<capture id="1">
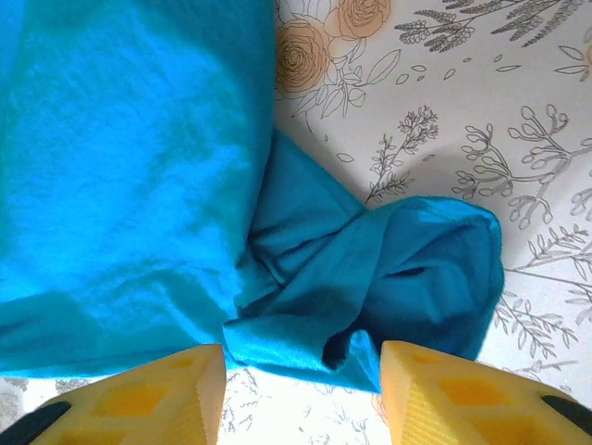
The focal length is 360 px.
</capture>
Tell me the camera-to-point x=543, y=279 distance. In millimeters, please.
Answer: 164mm
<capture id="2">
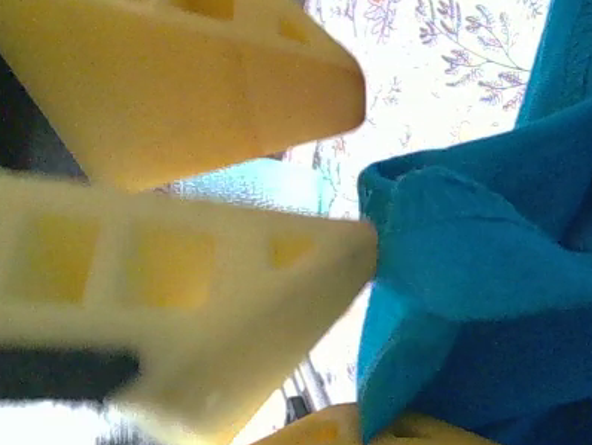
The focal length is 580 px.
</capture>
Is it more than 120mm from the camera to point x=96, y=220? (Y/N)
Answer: N
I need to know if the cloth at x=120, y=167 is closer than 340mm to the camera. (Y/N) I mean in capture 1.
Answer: Y
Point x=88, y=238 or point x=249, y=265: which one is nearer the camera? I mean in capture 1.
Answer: point x=249, y=265
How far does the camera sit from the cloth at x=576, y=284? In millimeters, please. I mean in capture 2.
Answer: 82mm
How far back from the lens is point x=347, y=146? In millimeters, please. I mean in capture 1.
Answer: 192mm
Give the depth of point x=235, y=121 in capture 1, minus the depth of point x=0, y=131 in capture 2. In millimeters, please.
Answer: 65mm
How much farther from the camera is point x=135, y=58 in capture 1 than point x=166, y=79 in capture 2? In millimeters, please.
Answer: 87mm
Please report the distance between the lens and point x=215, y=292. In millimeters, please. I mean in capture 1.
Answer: 233mm
